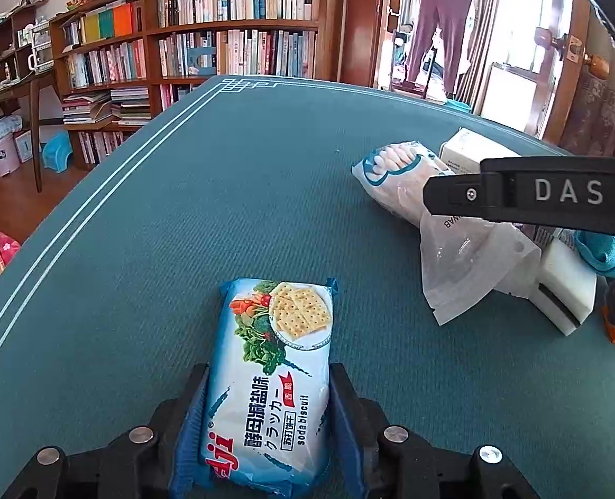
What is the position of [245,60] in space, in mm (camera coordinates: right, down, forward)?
(-228, -778, 1153)

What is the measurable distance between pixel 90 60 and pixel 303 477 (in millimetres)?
2052

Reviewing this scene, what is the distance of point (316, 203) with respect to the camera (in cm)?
21.8

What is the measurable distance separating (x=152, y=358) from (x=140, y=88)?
160.9 cm

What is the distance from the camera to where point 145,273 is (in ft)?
0.524

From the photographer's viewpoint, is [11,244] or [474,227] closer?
[474,227]

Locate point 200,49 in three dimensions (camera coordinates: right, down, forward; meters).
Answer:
(-0.426, -0.881, 1.158)

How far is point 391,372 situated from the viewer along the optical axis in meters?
0.131

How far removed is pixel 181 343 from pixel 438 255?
0.445ft

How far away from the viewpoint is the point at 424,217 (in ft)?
0.567

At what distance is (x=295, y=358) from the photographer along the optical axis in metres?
0.108

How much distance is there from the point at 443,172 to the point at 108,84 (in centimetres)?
180.6

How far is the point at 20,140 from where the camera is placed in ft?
5.794

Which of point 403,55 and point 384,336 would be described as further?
point 403,55

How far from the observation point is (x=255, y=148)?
0.897 ft

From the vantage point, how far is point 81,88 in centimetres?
137.7

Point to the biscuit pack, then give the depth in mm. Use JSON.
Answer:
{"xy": [275, 382], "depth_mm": 101}

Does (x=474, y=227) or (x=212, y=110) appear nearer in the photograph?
(x=474, y=227)
